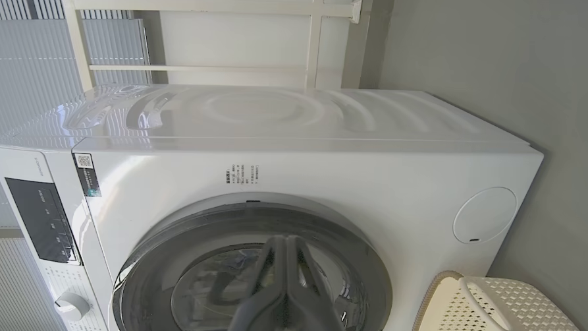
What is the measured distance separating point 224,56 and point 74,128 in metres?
0.849

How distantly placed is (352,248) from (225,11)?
3.277 ft

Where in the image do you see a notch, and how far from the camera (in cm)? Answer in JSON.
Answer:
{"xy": [251, 204], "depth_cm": 44.1}

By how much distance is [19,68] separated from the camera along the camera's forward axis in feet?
3.809

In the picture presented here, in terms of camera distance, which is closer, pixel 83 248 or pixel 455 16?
pixel 83 248

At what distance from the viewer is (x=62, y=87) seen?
1207 millimetres

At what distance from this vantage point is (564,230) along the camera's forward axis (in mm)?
475

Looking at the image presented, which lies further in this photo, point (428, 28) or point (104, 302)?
point (428, 28)

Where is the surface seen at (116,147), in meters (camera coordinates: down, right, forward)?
(-0.024, -0.233, 0.417)

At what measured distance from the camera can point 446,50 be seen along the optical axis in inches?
31.25

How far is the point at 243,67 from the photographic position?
125.3 cm

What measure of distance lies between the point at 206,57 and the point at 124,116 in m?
0.785

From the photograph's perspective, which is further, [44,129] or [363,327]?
[363,327]

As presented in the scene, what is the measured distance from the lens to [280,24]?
1207 mm

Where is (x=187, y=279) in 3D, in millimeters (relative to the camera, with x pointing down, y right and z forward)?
(192, -180, 527)

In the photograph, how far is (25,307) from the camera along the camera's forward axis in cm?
159.9

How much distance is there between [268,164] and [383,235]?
0.756 feet

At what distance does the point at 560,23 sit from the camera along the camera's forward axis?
0.490 metres
